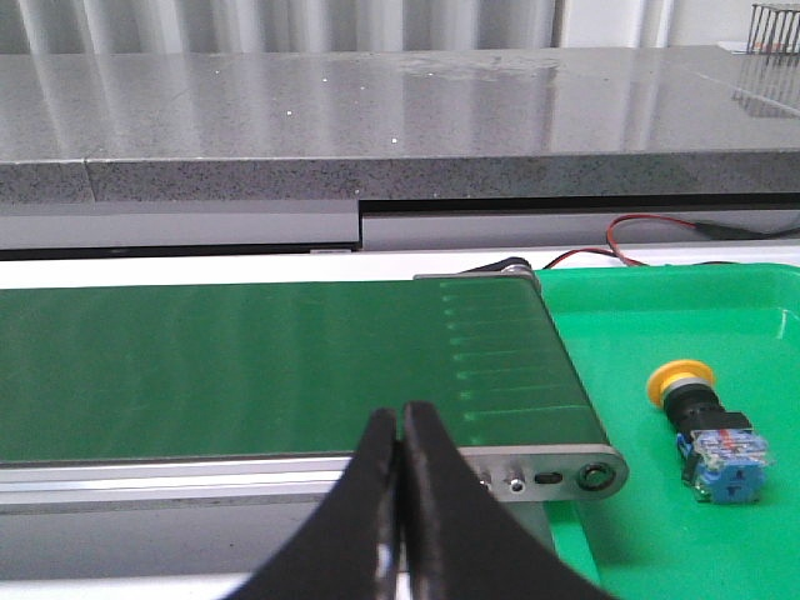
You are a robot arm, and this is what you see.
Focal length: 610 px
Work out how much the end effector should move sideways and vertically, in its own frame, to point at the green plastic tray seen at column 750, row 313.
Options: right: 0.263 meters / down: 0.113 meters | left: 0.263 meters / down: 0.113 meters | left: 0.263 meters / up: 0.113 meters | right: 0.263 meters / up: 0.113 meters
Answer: right: 0.263 meters / down: 0.113 meters
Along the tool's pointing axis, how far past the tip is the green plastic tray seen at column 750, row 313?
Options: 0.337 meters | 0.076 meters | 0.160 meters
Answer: 0.337 meters
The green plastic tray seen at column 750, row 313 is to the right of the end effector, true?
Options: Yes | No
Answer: Yes
